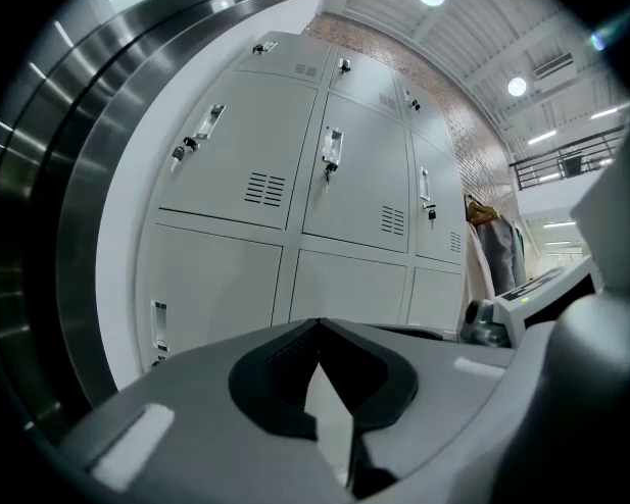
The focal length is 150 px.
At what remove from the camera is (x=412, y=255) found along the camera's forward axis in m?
0.343

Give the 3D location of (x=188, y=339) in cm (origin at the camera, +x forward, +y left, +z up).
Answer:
(22.1, 23.9, -16.8)

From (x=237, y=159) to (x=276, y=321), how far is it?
319 mm

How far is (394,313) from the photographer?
12.81 inches

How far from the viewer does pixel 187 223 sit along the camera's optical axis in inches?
9.04

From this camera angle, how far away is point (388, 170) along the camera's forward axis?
33.7cm

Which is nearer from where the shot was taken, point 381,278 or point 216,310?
point 216,310

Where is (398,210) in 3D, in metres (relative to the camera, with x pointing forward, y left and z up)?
(0.338, -0.202, 0.099)

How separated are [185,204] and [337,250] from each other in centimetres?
30.4

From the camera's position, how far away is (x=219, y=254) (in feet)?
0.801

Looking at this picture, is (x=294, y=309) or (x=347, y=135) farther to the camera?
(x=347, y=135)

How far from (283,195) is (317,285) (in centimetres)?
18.0

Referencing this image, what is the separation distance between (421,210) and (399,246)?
13.3cm

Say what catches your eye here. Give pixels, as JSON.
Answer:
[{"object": "steel pillar", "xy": [79, 244]}]

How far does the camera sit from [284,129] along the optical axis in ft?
0.908

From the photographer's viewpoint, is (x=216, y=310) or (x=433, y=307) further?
(x=433, y=307)

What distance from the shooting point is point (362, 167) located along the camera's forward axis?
12.53 inches

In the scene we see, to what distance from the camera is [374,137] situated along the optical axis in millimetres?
332
